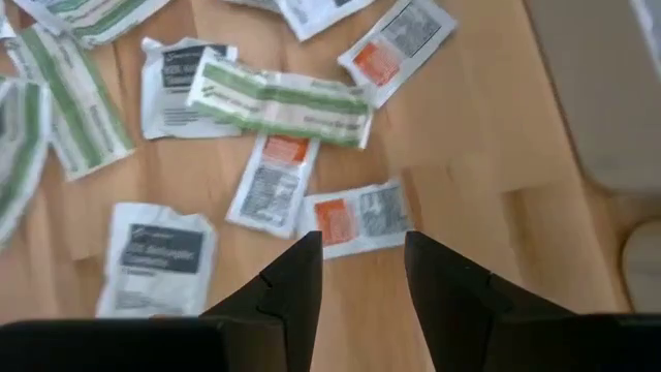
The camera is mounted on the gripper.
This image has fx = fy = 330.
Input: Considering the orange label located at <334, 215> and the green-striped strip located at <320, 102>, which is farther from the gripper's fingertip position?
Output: green-striped strip
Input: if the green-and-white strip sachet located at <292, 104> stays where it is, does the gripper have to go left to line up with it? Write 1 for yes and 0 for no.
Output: 1
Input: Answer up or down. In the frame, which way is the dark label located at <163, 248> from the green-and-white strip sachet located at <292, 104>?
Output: down
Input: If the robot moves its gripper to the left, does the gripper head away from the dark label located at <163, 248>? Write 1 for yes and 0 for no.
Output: 0
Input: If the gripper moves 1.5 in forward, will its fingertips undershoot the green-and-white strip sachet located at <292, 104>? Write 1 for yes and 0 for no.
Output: 1
